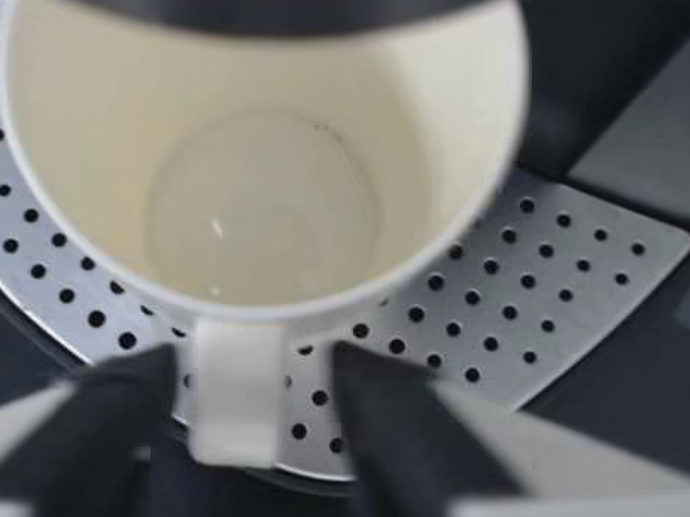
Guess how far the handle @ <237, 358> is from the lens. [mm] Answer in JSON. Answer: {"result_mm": 139}
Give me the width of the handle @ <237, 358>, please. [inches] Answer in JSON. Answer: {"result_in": 0.5}
